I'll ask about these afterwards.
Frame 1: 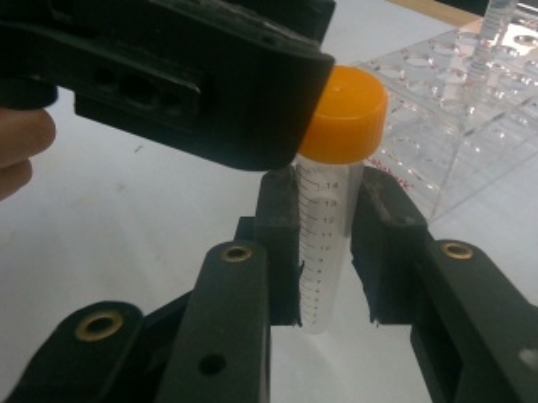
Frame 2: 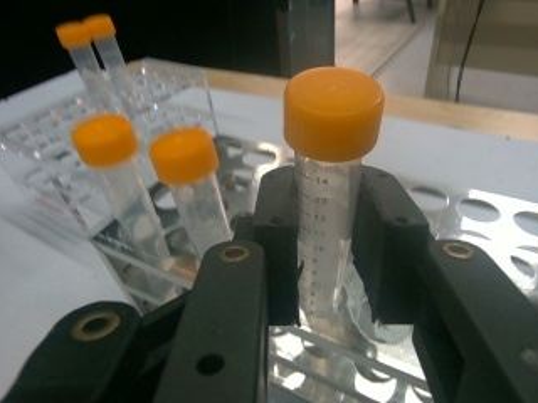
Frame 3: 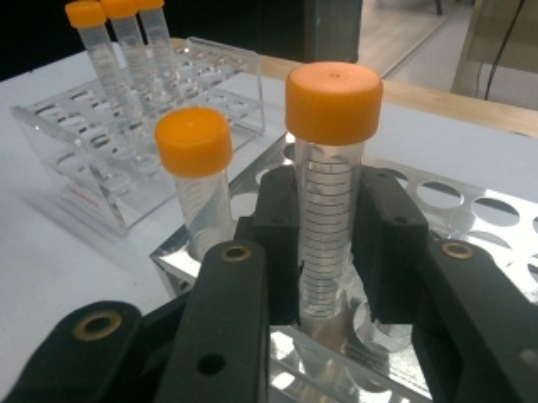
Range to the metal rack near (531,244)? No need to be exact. The metal rack near (531,244) sits about 13 centimeters away.
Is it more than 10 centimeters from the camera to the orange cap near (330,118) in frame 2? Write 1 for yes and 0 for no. 0
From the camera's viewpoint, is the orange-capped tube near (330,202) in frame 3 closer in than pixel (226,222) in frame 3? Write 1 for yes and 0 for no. 1
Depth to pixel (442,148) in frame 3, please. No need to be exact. Approximately 30 centimeters.
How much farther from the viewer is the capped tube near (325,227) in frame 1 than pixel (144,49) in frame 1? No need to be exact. Estimated 3 centimeters.
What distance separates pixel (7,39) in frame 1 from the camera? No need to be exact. It's 5 centimeters away.
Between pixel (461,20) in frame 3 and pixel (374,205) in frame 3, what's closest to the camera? Pixel (374,205) in frame 3, I think.
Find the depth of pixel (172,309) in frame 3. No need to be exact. That's 7 centimeters.
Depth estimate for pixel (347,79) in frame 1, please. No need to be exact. 7 centimeters from the camera.
